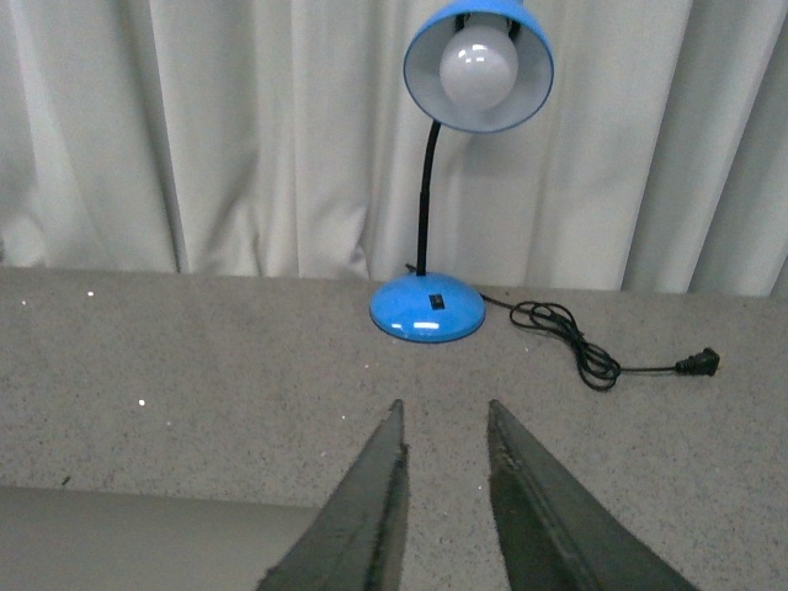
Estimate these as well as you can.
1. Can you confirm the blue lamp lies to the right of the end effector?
yes
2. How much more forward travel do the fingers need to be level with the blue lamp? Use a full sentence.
The fingertips would draw level with the blue lamp after a forward move of 32.5 centimeters.
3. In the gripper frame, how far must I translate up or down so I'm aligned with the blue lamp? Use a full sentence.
In the end effector's frame, the blue lamp's up/down displacement from the approach line is 3.7 centimeters up.
